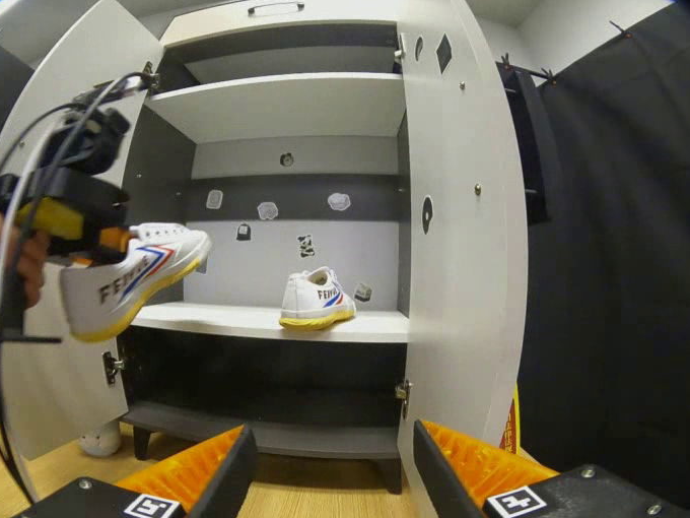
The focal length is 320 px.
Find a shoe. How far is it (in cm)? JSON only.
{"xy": [317, 304], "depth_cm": 40.2}
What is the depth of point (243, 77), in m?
0.619
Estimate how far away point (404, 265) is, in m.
0.604
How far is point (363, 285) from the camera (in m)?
0.695
